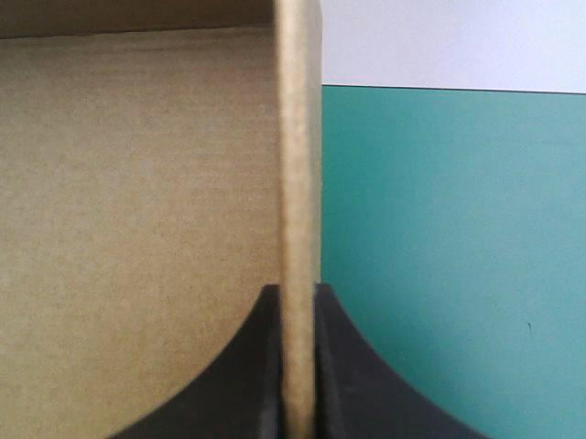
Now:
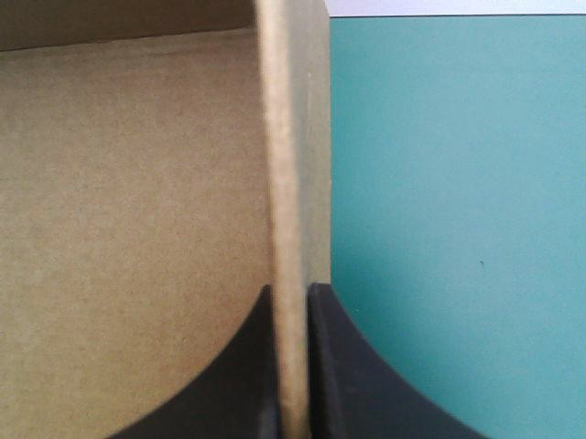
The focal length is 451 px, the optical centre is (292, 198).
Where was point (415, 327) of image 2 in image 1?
[459, 380]
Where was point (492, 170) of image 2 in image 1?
[542, 235]
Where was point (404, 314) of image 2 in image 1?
[449, 366]
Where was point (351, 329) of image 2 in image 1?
on the gripper
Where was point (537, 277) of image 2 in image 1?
[584, 343]
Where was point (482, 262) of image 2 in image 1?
[529, 323]
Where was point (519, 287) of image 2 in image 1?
[565, 351]
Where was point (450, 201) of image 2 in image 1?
[500, 261]
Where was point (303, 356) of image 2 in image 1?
moved
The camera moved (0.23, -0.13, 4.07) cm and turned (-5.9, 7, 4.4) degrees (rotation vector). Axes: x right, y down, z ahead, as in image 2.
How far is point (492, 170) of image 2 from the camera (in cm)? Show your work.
Same point in image 1: (542, 235)
Lens distortion: small
With the camera's turn undone = (542, 235) rotated by (5.9, -7, -4.4) degrees = (474, 172)
Parallax in x = 474 − 492 = -18 px
Pixels from centre = 474 − 292 = 182 px
Depth = (focal length × move right − pixels from centre × move ahead) ÷ parallax = (451 × 0.23 − 182 × 4.07) ÷ (-18) = (103.73 − 740.74) ÷ (-18) = -637.01 ÷ (-18) = 35.4 cm
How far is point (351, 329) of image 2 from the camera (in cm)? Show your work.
Same point in image 1: it moves with the camera, so can't triangulate
Depth by eye ≈ 9.5 cm
